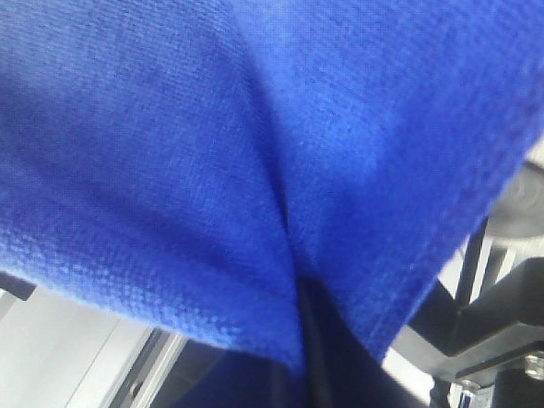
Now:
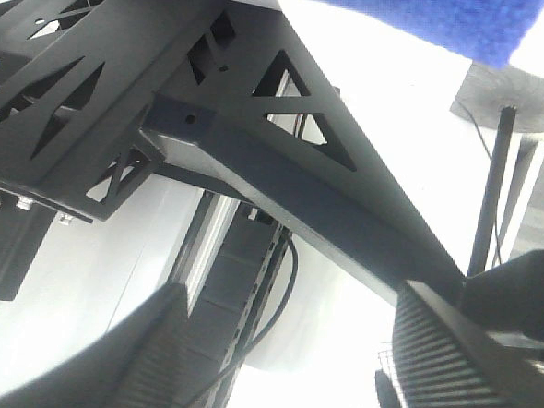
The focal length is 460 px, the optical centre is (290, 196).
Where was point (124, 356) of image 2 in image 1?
on the gripper
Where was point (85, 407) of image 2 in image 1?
on the gripper
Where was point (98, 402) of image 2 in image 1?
on the gripper
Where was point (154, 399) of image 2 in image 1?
on the gripper
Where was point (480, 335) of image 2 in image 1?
on the gripper
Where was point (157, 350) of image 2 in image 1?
on the gripper
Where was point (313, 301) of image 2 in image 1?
hidden
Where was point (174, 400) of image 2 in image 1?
on the gripper
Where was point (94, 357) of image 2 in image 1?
on the gripper
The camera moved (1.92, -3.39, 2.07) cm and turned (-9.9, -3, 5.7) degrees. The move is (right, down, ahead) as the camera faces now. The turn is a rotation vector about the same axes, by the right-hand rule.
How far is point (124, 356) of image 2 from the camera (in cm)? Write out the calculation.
In image 1: it moves with the camera, so can't triangulate
Depth ~ 8.2 cm
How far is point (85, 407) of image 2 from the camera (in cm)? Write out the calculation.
In image 1: it moves with the camera, so can't triangulate
Depth ~ 6.6 cm
